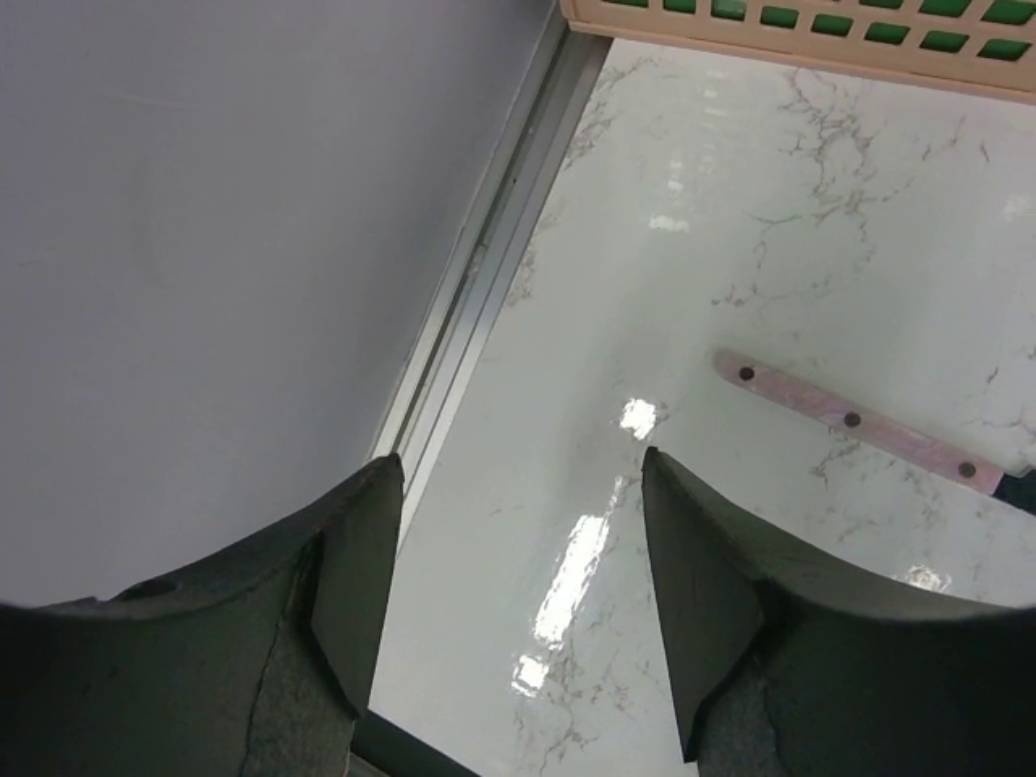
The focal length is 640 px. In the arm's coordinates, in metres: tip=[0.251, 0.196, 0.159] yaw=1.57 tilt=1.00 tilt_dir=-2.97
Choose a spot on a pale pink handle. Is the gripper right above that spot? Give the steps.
Pale pink handle: at (962, 468)
Going straight down, the gripper lands at: (607, 460)
Offset right in the picture ≈ 0.143 m
Offset up in the picture ≈ -0.003 m
Picture right, in the arm's axes = (cos(yaw), sin(yaw)) = (cos(1.57), sin(1.57)) = (0.001, 1.000)
Picture up, in the arm's axes = (-sin(yaw), cos(yaw)) = (-1.000, 0.001)
Move = offset right × picture right + offset up × picture up = 0.143 × (0.001, 1.000) + (-0.003) × (-1.000, 0.001) = (0.003, 0.143) m
New position = tip + move = (0.251, 0.196) + (0.003, 0.143) = (0.254, 0.339) m
Distance to move = √(0.003² + 0.143²) = 0.143 m
Lined up (within 0.02 m)? 0.143 ≥ 0.02, so no
